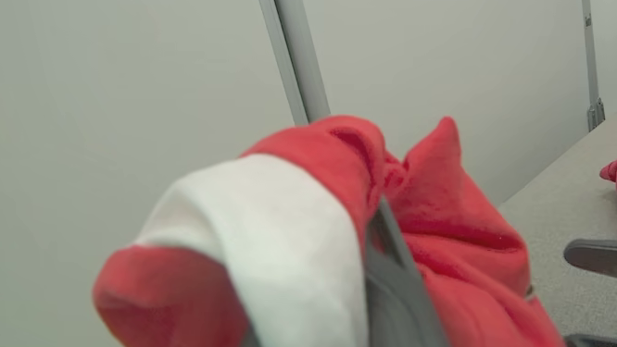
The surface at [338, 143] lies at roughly 9.7 centimetres from the camera.
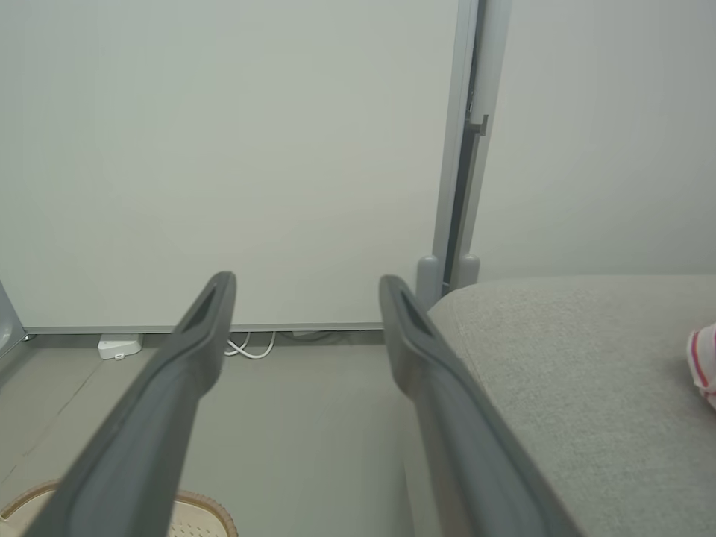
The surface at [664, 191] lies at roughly 73.0 centimetres from the camera.
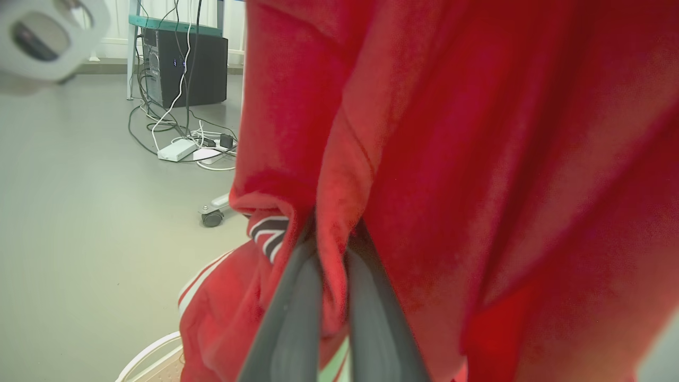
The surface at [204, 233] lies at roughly 83.0 centimetres from the camera.
